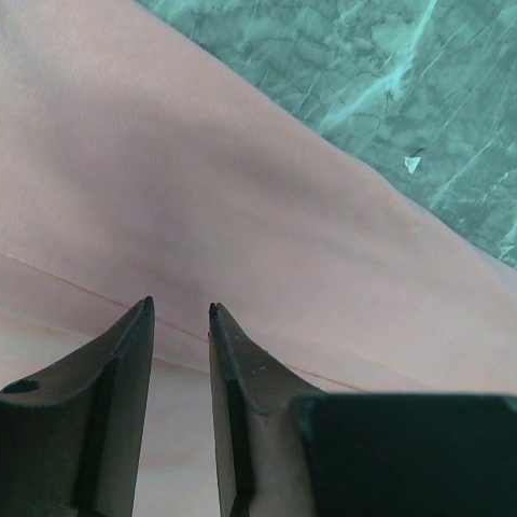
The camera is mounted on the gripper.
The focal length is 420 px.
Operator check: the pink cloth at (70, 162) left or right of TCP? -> Left.
